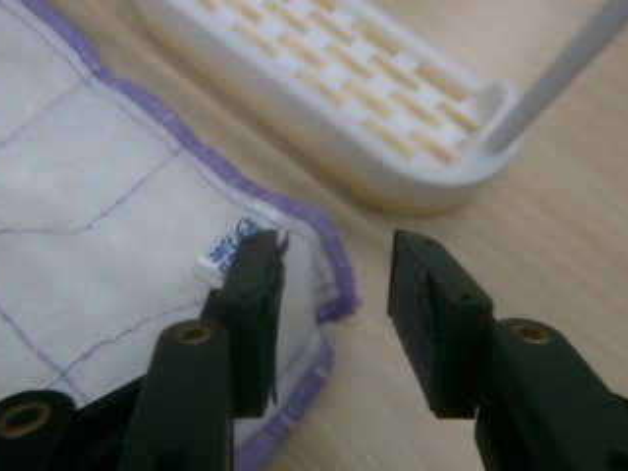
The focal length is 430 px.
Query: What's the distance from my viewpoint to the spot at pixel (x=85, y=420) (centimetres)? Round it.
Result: approximately 6 centimetres
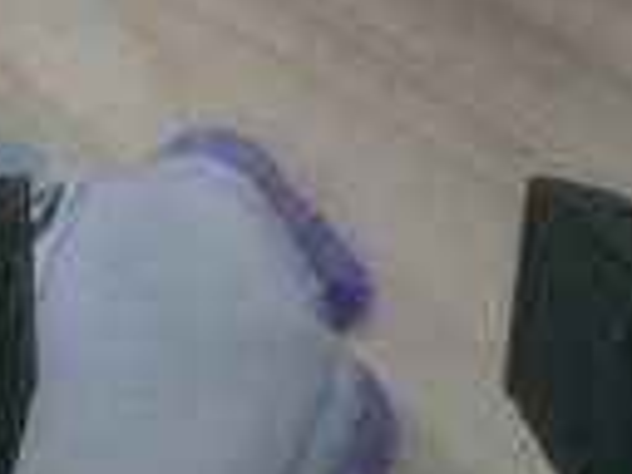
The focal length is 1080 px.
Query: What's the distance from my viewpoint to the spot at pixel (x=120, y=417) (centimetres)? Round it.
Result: approximately 10 centimetres
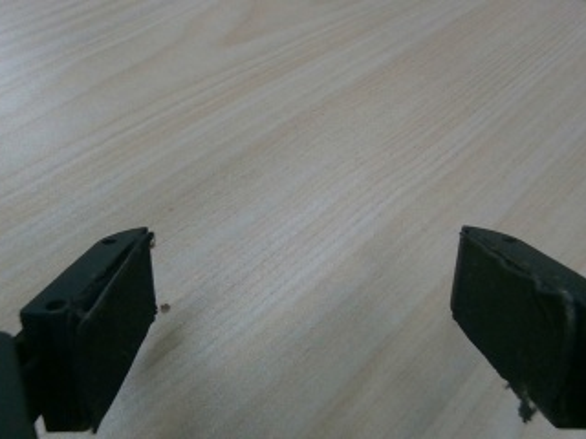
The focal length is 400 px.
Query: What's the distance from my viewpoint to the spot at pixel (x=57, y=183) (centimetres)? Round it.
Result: approximately 13 centimetres
